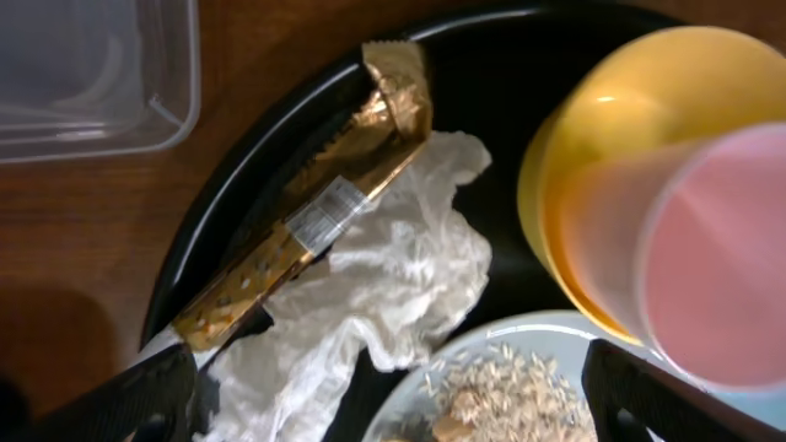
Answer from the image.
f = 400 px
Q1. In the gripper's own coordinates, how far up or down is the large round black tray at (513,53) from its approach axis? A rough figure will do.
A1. 62 millimeters up.

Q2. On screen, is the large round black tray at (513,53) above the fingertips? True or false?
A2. True.

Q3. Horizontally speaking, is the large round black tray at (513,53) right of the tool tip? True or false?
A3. True.

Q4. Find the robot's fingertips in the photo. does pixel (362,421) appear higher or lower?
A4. Lower.

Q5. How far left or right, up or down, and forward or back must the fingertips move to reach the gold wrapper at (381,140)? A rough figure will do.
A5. 5 millimeters left, 31 millimeters up, 87 millimeters forward.

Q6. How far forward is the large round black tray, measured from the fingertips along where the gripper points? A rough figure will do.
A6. 125 millimeters.

